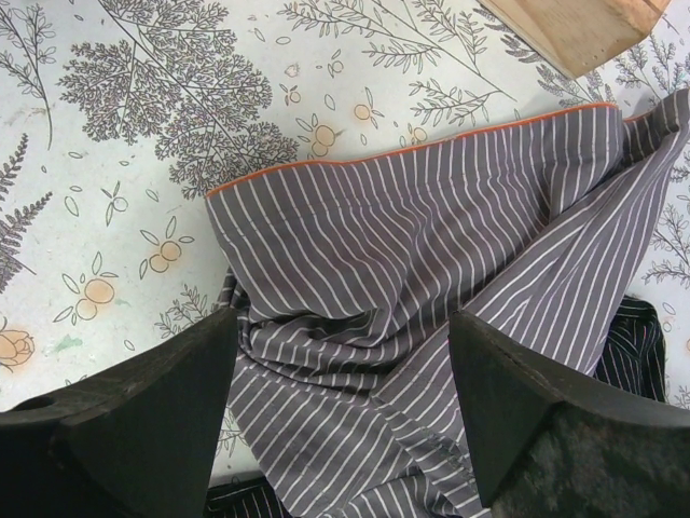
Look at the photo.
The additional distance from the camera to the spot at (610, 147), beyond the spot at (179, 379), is 5.7 inches.
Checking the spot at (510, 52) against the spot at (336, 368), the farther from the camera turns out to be the spot at (510, 52).
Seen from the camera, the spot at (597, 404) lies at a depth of 2.9 inches.
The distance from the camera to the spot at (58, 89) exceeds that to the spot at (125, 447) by 5.5 inches.
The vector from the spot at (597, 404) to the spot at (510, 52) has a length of 9.8 inches.
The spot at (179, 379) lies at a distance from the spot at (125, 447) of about 0.9 inches.
